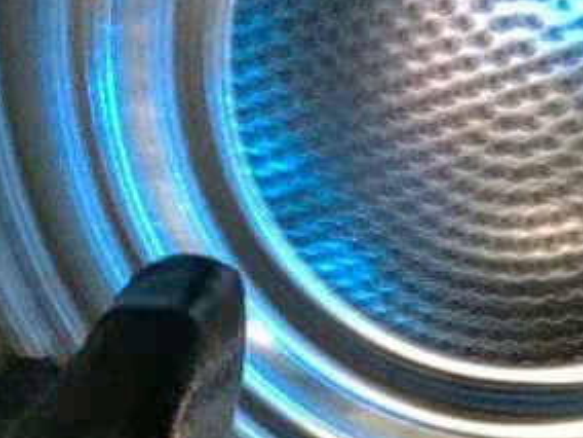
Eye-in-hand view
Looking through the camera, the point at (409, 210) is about 0.450 meters away.
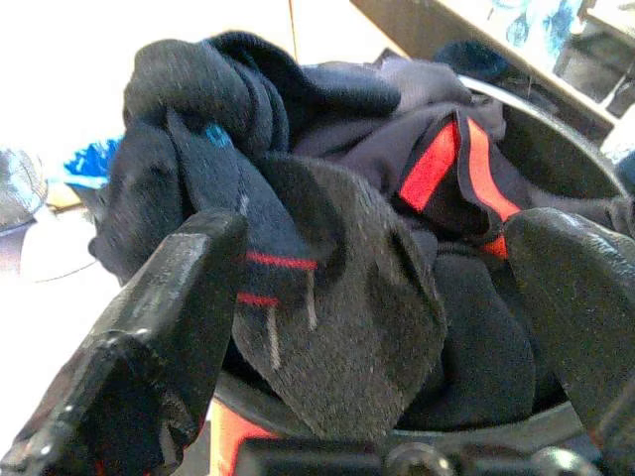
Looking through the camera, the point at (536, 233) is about 0.090 meters away.
